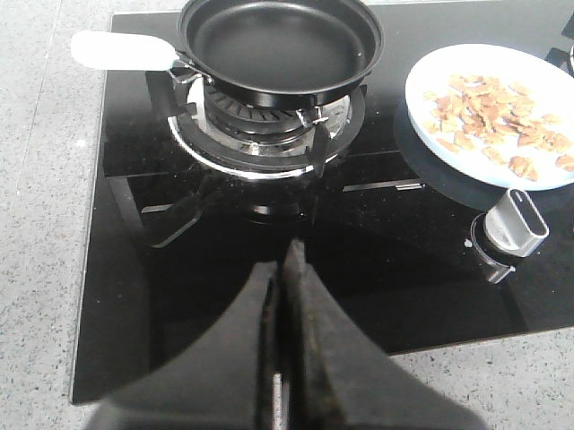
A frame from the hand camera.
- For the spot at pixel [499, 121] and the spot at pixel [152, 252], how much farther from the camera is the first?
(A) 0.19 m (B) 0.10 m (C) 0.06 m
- B
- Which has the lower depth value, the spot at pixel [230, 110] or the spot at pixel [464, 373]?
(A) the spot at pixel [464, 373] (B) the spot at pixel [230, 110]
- A
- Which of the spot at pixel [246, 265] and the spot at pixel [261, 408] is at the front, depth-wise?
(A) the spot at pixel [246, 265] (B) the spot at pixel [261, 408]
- B
